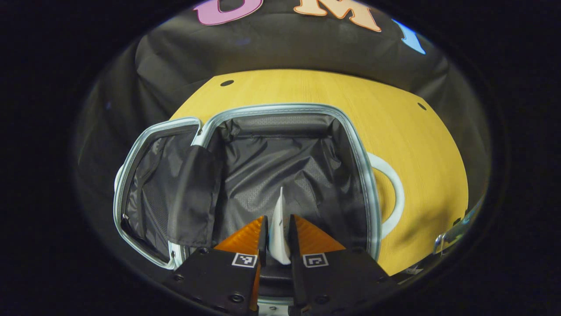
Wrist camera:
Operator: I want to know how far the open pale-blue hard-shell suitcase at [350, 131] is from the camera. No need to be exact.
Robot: It's 18 centimeters away.
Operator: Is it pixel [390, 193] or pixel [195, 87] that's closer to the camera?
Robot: It's pixel [390, 193].
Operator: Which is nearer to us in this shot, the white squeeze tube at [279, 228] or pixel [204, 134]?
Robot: Should be the white squeeze tube at [279, 228].
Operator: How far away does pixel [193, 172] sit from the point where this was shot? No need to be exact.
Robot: Somewhere near 16 centimeters.
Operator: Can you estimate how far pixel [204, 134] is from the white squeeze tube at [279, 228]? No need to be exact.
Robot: Just about 19 centimeters.
